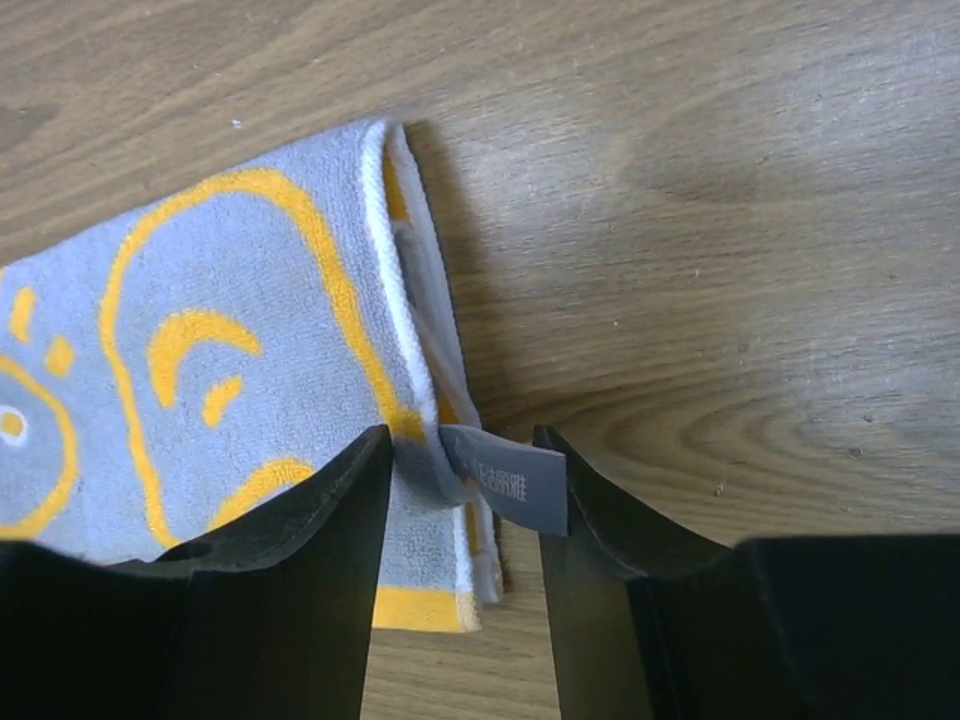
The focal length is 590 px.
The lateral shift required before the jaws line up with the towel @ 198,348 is 0.082 m left.
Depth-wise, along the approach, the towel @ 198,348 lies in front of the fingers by 0.040 m.
